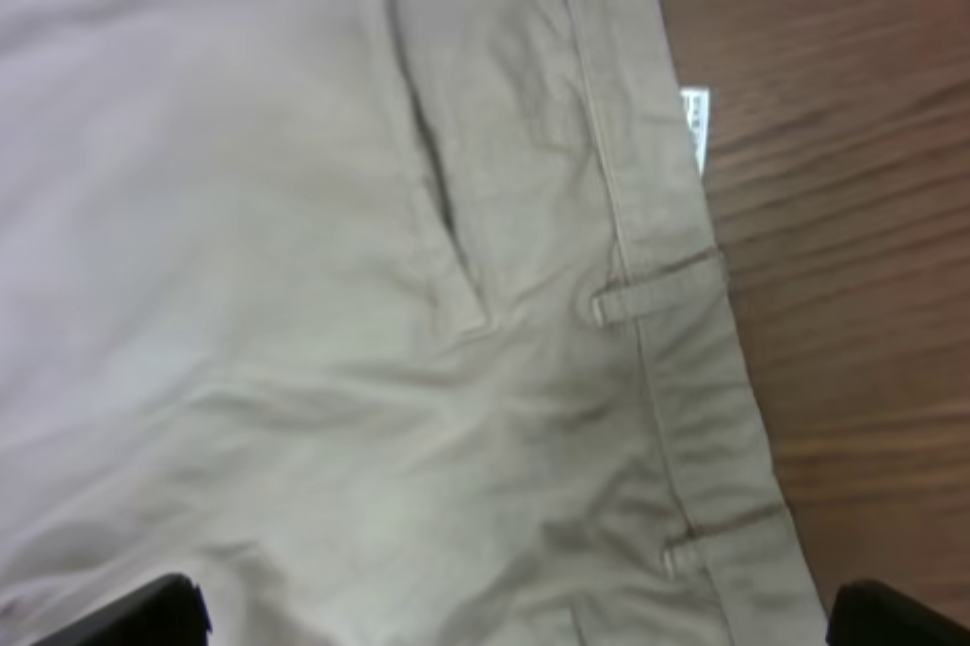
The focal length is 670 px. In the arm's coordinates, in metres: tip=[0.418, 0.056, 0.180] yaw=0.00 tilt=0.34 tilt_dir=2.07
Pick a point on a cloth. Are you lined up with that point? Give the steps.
Cloth: pixel (300, 341)
Spot straight below the gripper: (593, 393)
Gap right in the image ≈ -0.130 m
Gap up in the image ≈ 0.019 m
Image right, in the arm's axes = (cos(yaw), sin(yaw)) = (cos(0.00), sin(0.00)) = (1.000, 0.000)
Image up, in the arm's axes = (-sin(yaw), cos(yaw)) = (0.000, 1.000)
Move = gap right × image right + gap up × image up = -0.130 × (1.000, 0.000) + 0.019 × (0.000, 1.000) = (-0.130, 0.019) m
Goal = tip + move = (0.418, 0.056) + (-0.130, 0.019) = (0.288, 0.075) m
Length of the move = √((-0.130)² + 0.019²) = 0.131 m
Lined up (within 0.02 m)? 0.131 ≥ 0.02, so no
